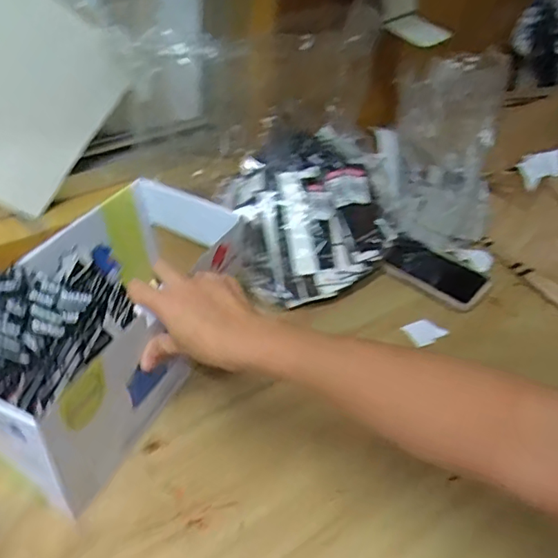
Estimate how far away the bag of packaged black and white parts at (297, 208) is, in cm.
65.8
